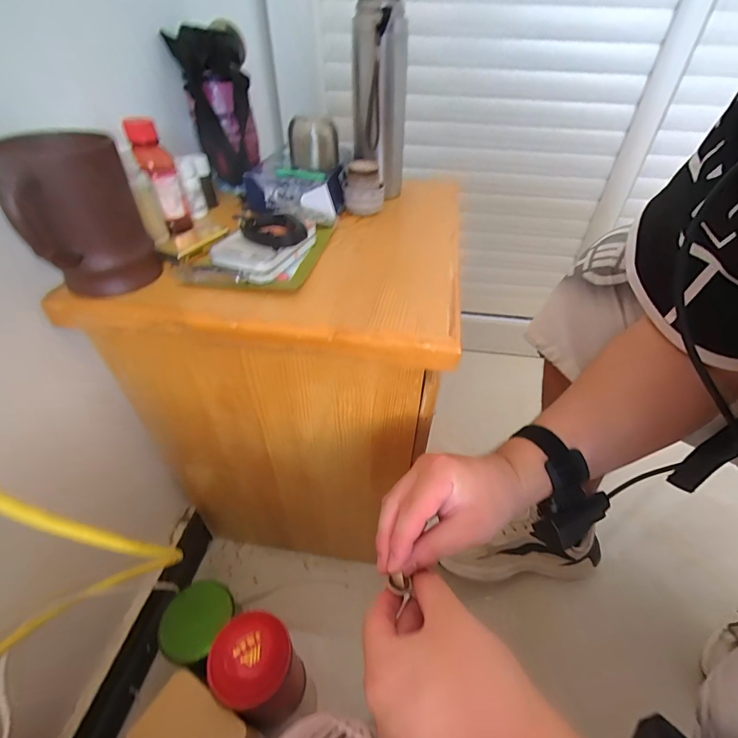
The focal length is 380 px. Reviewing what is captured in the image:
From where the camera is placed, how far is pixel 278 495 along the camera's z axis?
52.6cm

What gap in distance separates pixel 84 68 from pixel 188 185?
1.242ft

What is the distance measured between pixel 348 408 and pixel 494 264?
693 millimetres

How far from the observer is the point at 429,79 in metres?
0.735

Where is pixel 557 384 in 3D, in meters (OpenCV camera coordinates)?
(0.290, 0.026, 0.572)

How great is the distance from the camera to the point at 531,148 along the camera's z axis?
2.531ft

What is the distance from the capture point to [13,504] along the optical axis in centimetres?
19.9

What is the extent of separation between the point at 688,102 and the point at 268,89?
874 millimetres

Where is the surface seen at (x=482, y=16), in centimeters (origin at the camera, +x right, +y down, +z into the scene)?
(19.7, -60.1, 66.3)

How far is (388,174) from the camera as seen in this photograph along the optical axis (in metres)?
0.511

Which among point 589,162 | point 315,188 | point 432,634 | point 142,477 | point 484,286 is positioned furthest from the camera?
point 484,286

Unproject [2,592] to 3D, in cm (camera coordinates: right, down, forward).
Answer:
(-32.2, 19.8, 33.8)

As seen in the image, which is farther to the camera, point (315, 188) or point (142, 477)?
point (142, 477)

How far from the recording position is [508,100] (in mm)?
728

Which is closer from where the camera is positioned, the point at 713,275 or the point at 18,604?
the point at 713,275

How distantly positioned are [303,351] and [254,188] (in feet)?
0.887

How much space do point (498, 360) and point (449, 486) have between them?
2.701ft

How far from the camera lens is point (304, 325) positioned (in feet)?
1.049

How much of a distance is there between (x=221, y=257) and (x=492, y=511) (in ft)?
1.075

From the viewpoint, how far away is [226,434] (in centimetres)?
45.6

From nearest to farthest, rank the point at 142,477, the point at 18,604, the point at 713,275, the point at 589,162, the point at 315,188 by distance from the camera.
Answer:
1. the point at 713,275
2. the point at 18,604
3. the point at 315,188
4. the point at 142,477
5. the point at 589,162

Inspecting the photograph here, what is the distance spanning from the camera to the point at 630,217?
815 millimetres

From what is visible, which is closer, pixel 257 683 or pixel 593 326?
pixel 257 683
